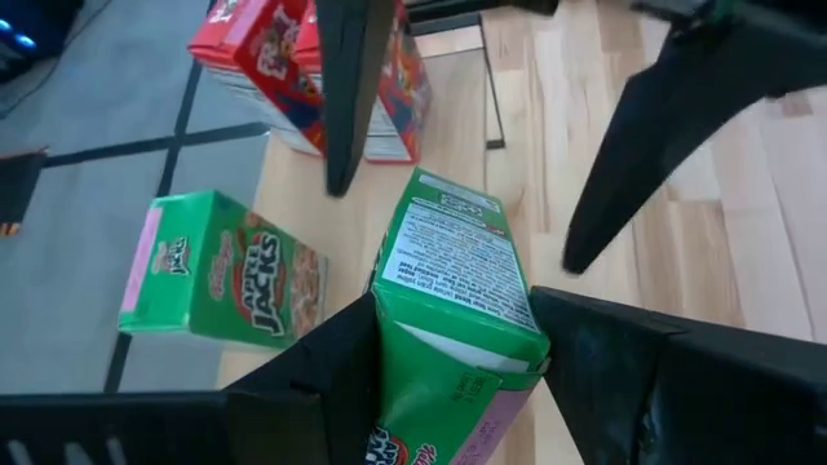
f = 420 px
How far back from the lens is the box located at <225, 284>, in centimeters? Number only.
21.7
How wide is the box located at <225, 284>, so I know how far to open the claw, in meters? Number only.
0.074
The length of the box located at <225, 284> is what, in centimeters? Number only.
12.3
